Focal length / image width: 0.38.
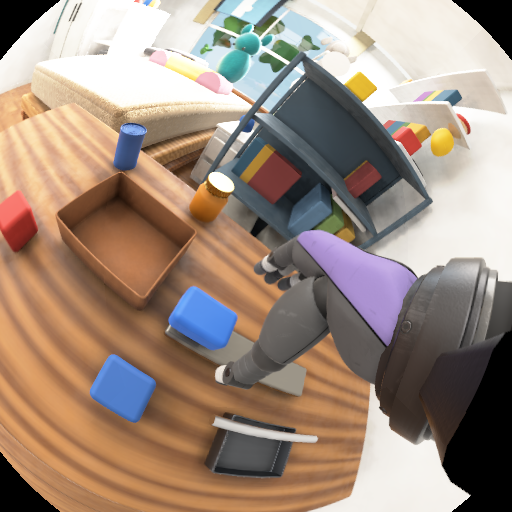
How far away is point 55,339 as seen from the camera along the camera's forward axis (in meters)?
0.13

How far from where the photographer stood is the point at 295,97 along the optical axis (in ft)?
2.90

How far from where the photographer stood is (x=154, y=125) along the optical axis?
2.561 feet

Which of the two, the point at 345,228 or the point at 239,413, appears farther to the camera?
the point at 345,228

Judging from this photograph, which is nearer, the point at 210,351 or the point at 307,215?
the point at 210,351

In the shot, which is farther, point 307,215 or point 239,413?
point 307,215

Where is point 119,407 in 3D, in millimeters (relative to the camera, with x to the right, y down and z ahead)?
(-134, 149, 115)

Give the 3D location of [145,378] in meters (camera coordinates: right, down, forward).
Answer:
(-0.114, 0.127, 0.150)

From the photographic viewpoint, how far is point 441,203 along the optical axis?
2.133 ft

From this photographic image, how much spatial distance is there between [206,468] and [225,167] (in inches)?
49.96

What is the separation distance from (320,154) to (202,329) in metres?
1.25

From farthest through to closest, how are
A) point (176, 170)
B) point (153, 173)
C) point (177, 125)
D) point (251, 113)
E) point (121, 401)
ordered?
point (176, 170) > point (177, 125) > point (251, 113) > point (153, 173) > point (121, 401)

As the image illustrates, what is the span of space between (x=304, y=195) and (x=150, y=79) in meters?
1.47

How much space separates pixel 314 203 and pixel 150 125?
38.97 inches

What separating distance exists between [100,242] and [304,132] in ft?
4.00

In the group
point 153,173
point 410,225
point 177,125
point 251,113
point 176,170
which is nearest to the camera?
point 153,173

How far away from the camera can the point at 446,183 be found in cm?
65.2

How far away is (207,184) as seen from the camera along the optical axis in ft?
1.09

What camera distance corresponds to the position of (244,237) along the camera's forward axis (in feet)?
1.45

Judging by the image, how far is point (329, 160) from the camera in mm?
1093

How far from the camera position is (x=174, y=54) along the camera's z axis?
3.748 feet

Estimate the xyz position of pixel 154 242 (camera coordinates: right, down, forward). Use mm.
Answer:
(-171, -23, 296)

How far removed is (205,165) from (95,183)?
1293mm
